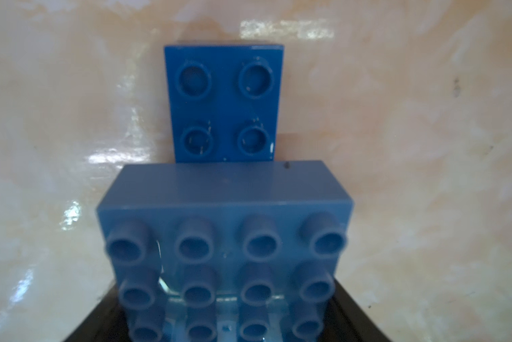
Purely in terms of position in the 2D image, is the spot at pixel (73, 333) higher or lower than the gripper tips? lower
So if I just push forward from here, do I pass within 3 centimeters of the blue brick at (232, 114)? no
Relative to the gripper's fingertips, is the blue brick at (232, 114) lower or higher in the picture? higher
